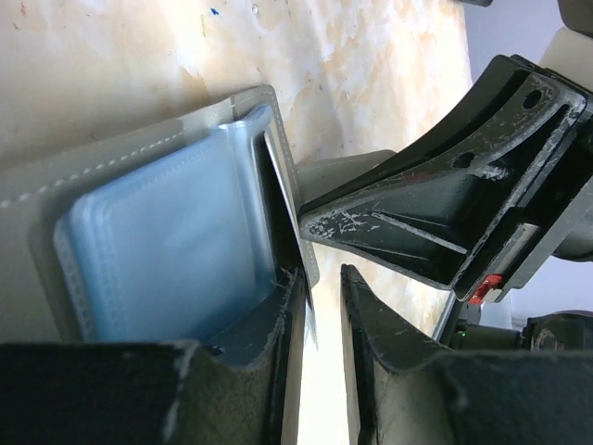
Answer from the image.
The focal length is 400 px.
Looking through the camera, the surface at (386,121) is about 289 millimeters away.
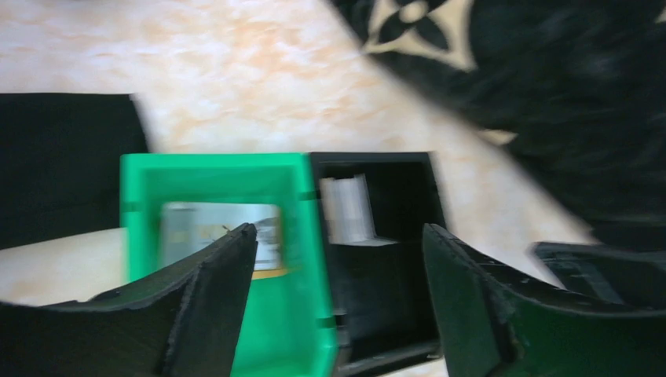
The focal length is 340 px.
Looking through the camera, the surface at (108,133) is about 274 millimeters away.
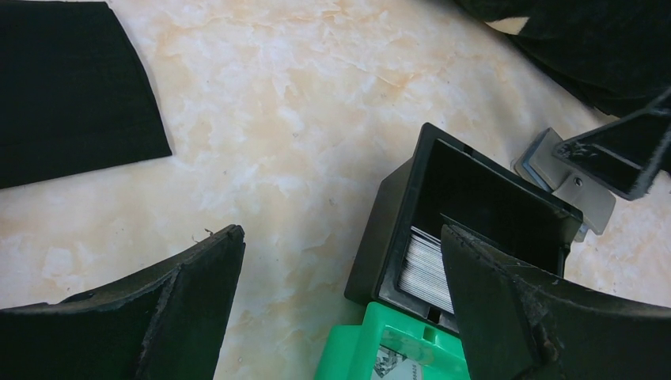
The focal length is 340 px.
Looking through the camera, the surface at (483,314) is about 105 millimeters away.
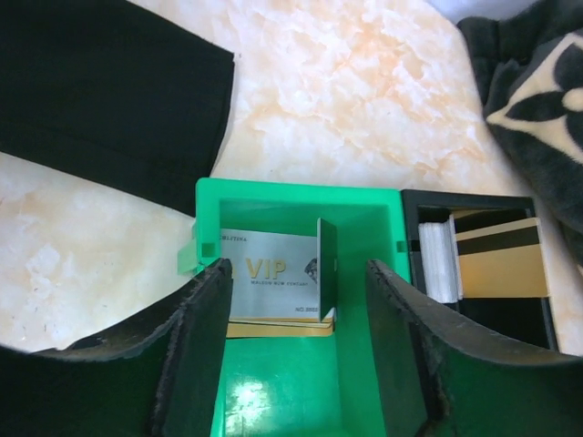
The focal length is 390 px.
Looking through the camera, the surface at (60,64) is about 239 millimeters away.
